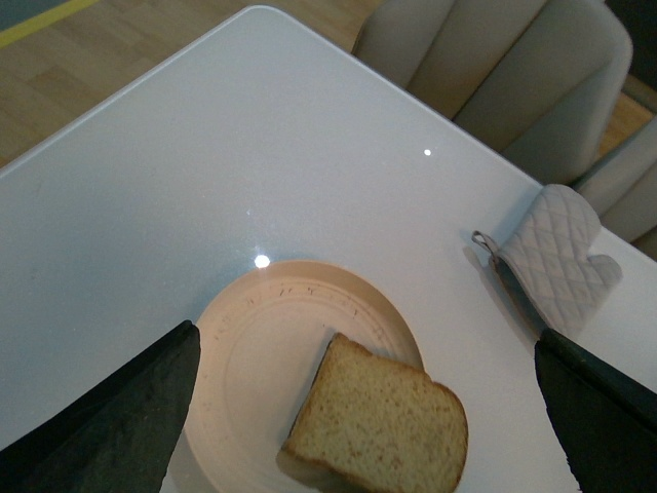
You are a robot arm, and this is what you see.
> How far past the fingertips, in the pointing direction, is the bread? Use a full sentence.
The approach depth from the fingertips to the bread is about 143 mm.
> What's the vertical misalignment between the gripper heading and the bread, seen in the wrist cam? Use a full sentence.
Relative to where the jaws point in the wrist view, the bread is 220 mm down.
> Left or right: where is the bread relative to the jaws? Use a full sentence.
In the photo, the bread is found to the right of the gripper.
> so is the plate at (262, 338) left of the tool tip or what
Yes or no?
Yes
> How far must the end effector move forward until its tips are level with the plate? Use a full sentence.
The forward distance from the fingertips along the gripper's pointing direction to the plate is 206 mm.
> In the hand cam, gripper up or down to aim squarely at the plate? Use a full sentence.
Per the wrist feed, pointing the jaws at the plate needs a move down.
